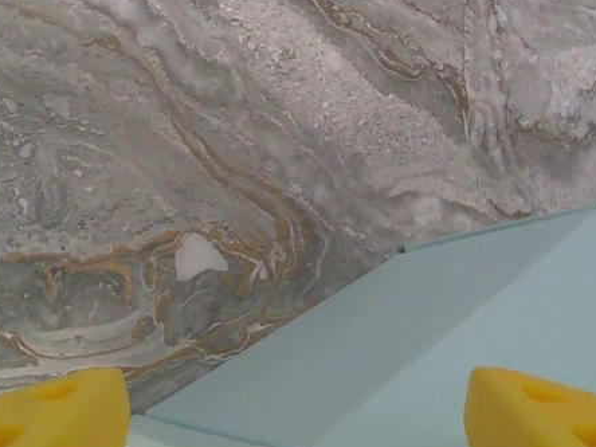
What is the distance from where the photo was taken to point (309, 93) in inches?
9.98

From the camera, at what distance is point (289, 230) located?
23.1 centimetres

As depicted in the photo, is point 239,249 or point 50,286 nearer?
point 50,286

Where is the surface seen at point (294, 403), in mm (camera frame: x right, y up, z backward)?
(-1, -42, -127)

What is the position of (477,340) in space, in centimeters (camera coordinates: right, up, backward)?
(4.3, -2.8, -12.7)

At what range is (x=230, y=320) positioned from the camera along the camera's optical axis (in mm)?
208

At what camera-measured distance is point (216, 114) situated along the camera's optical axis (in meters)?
0.222

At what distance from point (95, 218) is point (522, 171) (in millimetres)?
267

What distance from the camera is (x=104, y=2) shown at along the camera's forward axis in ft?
0.669

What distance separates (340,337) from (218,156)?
0.096 metres

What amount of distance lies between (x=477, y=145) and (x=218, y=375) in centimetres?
21.4

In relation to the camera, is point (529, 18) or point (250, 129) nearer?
point (250, 129)

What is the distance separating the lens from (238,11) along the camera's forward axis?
239mm

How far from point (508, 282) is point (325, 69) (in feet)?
0.505

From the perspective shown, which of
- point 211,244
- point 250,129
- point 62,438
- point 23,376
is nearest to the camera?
point 62,438

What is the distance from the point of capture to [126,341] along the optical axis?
0.607 ft

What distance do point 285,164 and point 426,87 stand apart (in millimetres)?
115

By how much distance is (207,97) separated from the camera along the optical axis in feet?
0.727

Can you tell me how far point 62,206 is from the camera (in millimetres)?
181

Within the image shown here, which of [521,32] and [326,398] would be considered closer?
[326,398]

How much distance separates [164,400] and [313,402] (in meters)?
0.084

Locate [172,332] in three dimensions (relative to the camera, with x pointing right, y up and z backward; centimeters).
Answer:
(-4.6, -4.0, -19.5)

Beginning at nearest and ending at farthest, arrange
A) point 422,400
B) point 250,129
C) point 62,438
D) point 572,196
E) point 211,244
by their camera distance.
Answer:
point 62,438 → point 422,400 → point 211,244 → point 250,129 → point 572,196
